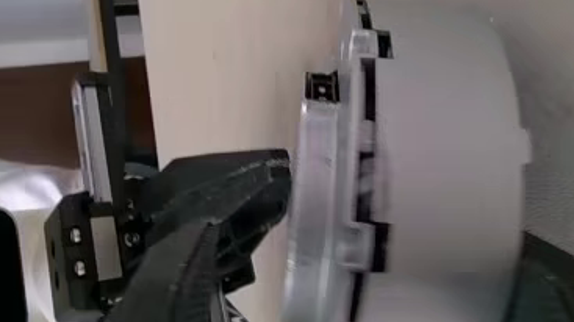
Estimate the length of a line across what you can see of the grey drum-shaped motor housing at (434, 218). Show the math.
Physical span: about 3.3 cm
Opposite edges: (291, 204), (521, 228)
Span in the image = sqrt((521 - 291)^2 + (228 - 204)^2) = 231 px
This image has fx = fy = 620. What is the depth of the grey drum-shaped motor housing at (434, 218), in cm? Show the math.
Depth = focal length * physical span / span in the image = 620 * 3.3 / 231 = 8.9 cm
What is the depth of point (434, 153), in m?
0.087
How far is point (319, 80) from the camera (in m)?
0.108
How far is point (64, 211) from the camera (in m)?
0.195
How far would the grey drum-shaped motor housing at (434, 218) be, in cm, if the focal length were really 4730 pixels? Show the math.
Depth = focal length * physical span / span in the image = 4730 * 3.3 / 231 = 67.6 cm
